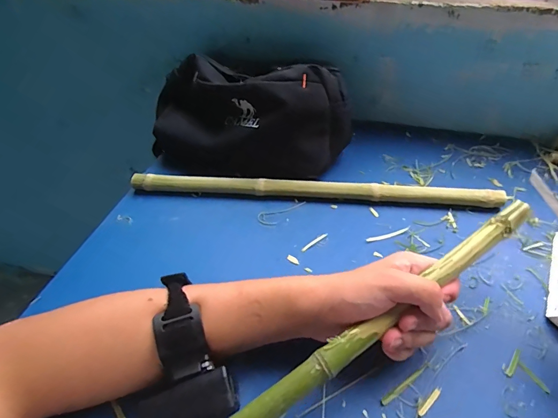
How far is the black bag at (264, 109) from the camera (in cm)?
52.4
